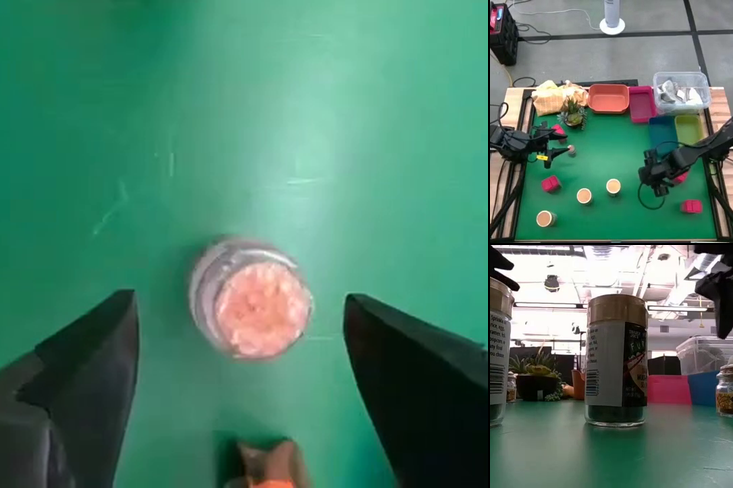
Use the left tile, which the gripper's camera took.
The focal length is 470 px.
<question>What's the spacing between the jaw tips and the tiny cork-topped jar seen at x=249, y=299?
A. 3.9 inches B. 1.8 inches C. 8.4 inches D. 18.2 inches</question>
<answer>B</answer>
